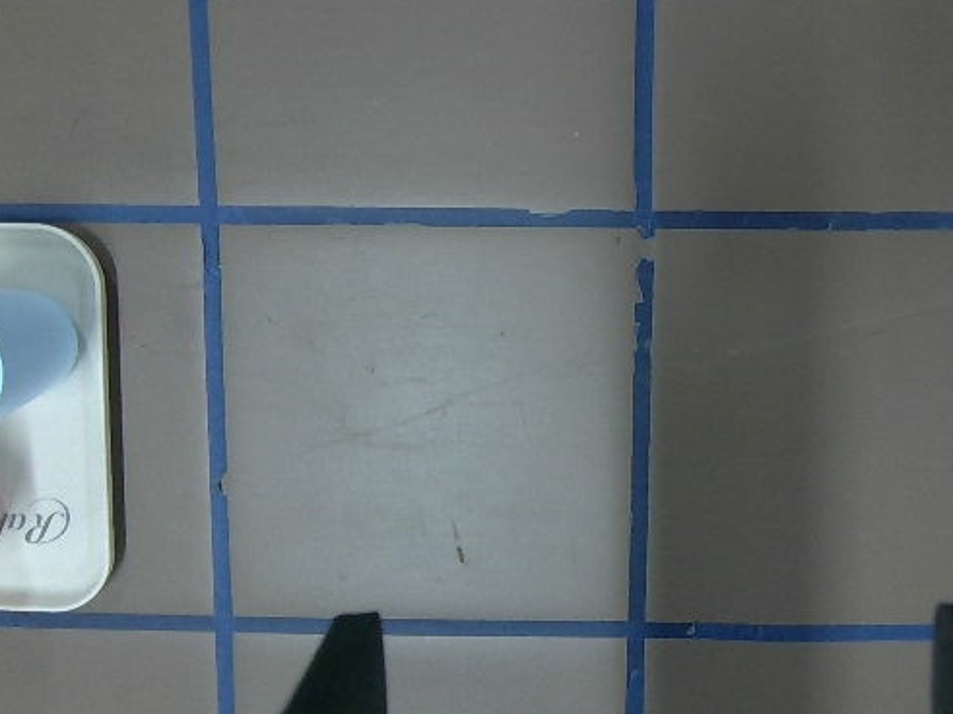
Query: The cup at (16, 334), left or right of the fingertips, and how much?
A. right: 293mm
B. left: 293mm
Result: B.
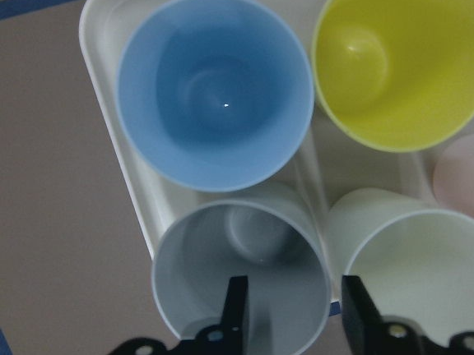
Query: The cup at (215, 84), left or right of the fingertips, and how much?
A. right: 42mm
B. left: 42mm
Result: B.
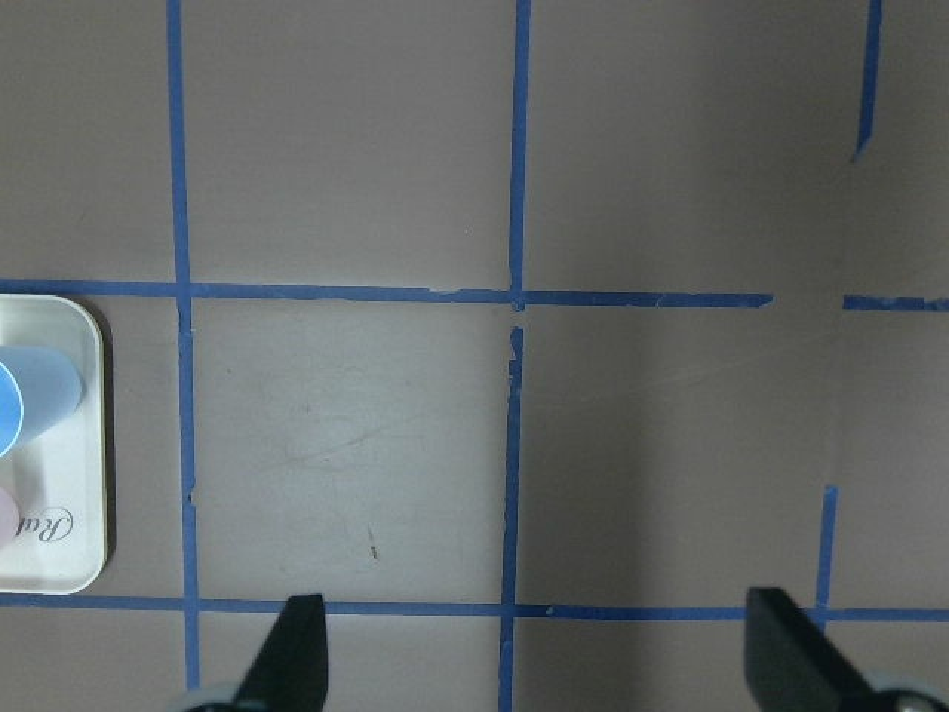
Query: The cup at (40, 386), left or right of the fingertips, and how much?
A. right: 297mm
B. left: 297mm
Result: B.
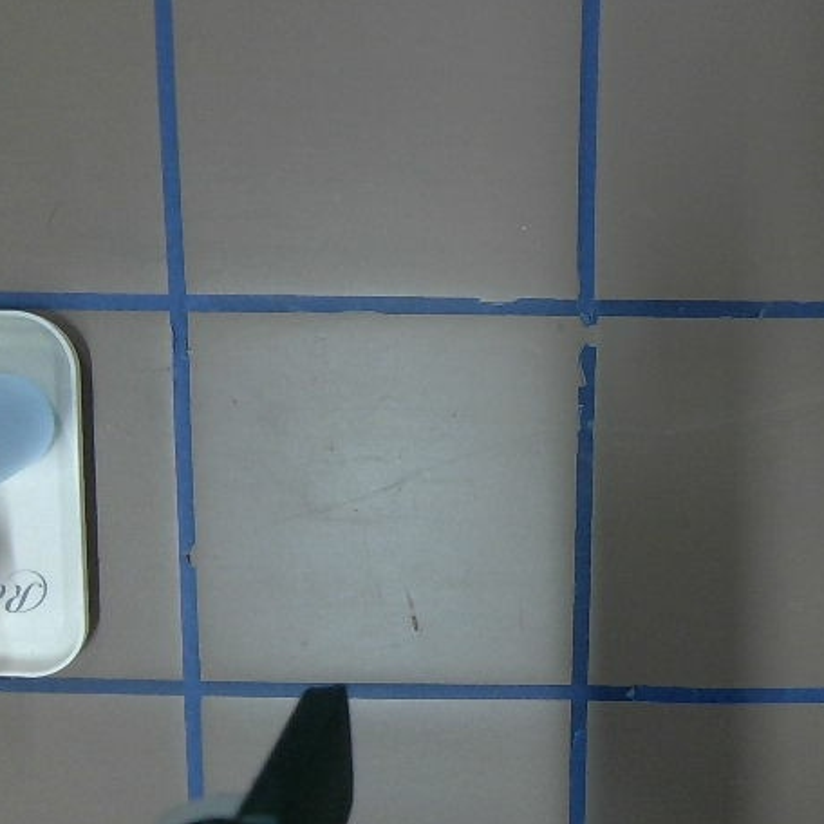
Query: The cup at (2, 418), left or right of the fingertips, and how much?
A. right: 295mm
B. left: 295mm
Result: B.
